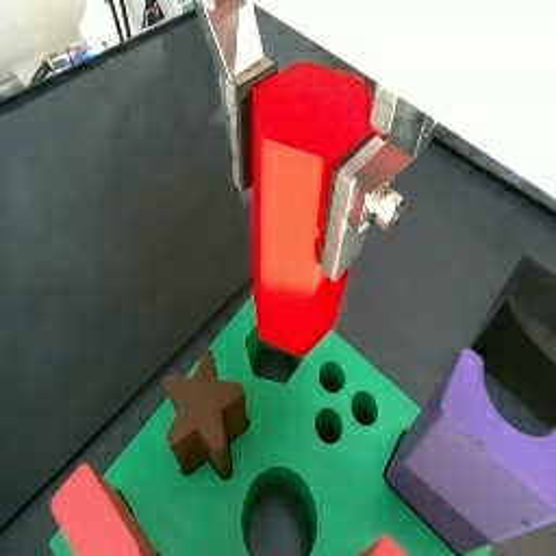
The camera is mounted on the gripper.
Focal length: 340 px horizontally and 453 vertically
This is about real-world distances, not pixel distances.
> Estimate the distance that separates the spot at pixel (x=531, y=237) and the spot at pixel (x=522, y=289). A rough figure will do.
roughly 0.10 m
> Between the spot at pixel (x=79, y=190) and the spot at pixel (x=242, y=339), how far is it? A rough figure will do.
roughly 0.17 m
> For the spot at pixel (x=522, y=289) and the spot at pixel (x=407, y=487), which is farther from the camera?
the spot at pixel (x=522, y=289)
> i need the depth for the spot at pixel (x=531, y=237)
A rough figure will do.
roughly 0.43 m
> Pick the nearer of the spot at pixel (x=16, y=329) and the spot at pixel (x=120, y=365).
the spot at pixel (x=16, y=329)
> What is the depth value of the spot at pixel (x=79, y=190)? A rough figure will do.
roughly 0.29 m
